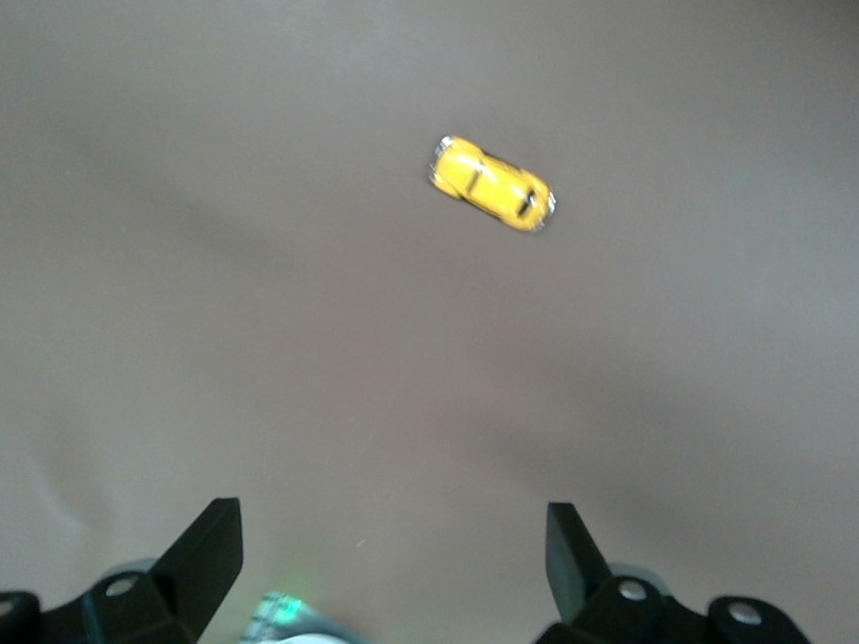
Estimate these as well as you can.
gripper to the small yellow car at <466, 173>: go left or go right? right
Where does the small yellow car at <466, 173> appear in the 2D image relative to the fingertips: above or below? above
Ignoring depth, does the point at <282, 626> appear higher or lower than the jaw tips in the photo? lower
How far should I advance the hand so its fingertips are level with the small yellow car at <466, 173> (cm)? 30.3 centimetres
